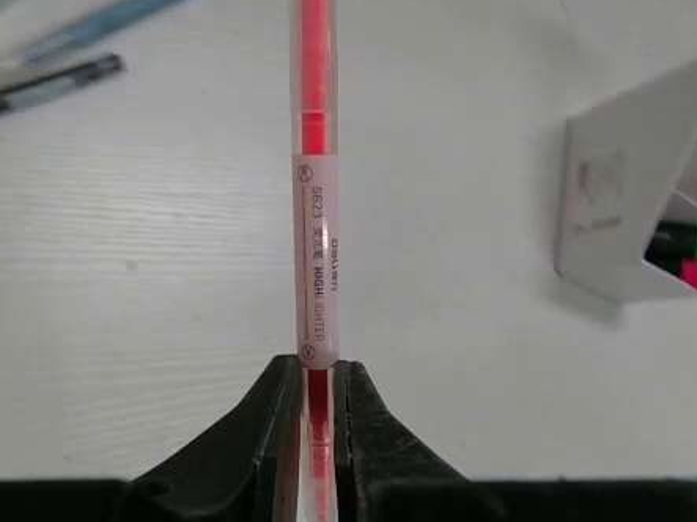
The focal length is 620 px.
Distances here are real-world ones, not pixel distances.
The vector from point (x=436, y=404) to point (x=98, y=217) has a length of 0.230 metres.
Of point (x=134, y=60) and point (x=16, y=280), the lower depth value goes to point (x=16, y=280).
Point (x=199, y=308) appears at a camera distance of 0.314 metres.
